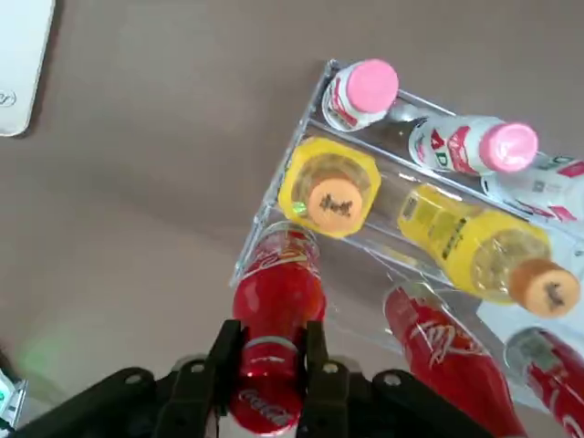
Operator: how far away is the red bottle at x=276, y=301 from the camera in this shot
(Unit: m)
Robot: approximately 0.158 m
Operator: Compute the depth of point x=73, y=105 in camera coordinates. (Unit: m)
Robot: approximately 0.480 m
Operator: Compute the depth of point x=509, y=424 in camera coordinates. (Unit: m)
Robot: approximately 0.177 m
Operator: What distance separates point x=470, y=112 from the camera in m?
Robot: approximately 0.457 m
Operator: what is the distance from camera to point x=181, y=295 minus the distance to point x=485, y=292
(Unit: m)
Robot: approximately 0.307 m
